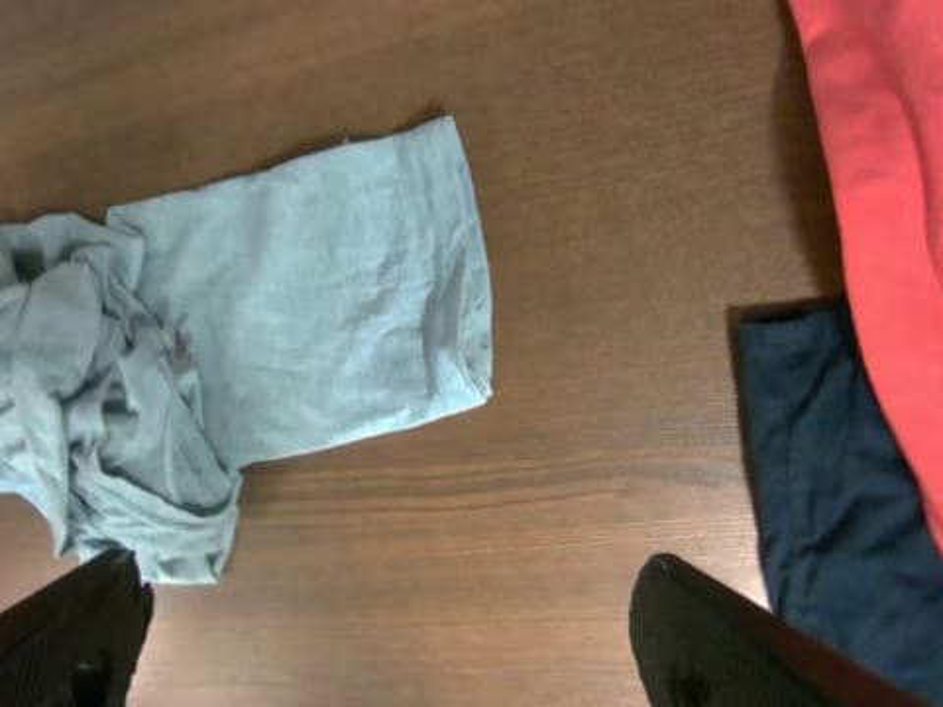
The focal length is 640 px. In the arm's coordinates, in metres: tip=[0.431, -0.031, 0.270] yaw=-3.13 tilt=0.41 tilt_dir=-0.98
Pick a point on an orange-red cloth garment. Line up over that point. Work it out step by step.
Orange-red cloth garment: pixel (924, 234)
Going straight down, the gripper lands at: (504, 374)
Offset right in the picture ≈ 0.185 m
Offset up in the picture ≈ 0.072 m
Picture right, in the arm's axes = (cos(yaw), sin(yaw)) = (cos(-3.13), sin(-3.13)) = (-1.000, -0.012)
Picture up, in the arm's axes = (-sin(yaw), cos(yaw)) = (0.012, -1.000)
Move = offset right × picture right + offset up × picture up = 0.185 × (-1.000, -0.012) + 0.072 × (0.012, -1.000) = (-0.184, -0.074) m
Goal = tip + move = (0.431, -0.031) + (-0.184, -0.074) = (0.247, -0.105) m
Distance to move = √((-0.184)² + (-0.074)²) = 0.198 m
Lined up before moving (within 0.02 m)? 0.198 ≥ 0.02, so no
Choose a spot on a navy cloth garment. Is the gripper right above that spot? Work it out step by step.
Navy cloth garment: pixel (845, 513)
Going straight down, the gripper lands at: (504, 374)
Offset right in the picture ≈ 0.171 m
Offset up in the picture ≈ -0.064 m
Picture right, in the arm's axes = (cos(yaw), sin(yaw)) = (cos(-3.13), sin(-3.13)) = (-1.000, -0.012)
Picture up, in the arm's axes = (-sin(yaw), cos(yaw)) = (0.012, -1.000)
Move = offset right × picture right + offset up × picture up = 0.171 × (-1.000, -0.012) + (-0.064) × (0.012, -1.000) = (-0.172, 0.062) m
Goal = tip + move = (0.431, -0.031) + (-0.172, 0.062) = (0.259, 0.031) m
Distance to move = √((-0.172)² + 0.062²) = 0.183 m
Lined up (within 0.02 m)? 0.183 ≥ 0.02, so no
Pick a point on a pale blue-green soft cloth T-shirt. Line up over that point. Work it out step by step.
Pale blue-green soft cloth T-shirt: pixel (274, 336)
Going straight down, the gripper lands at: (504, 374)
Offset right in the picture ≈ -0.140 m
Offset up in the picture ≈ 0.020 m
Picture right, in the arm's axes = (cos(yaw), sin(yaw)) = (cos(-3.13), sin(-3.13)) = (-1.000, -0.012)
Picture up, in the arm's axes = (-sin(yaw), cos(yaw)) = (0.012, -1.000)
Move = offset right × picture right + offset up × picture up = -0.140 × (-1.000, -0.012) + 0.020 × (0.012, -1.000) = (0.140, -0.018) m
Goal = tip + move = (0.431, -0.031) + (0.140, -0.018) = (0.571, -0.049) m
Distance to move = √(0.140² + (-0.018)²) = 0.141 m
Lined up before moving (within 0.02 m)? 0.141 ≥ 0.02, so no
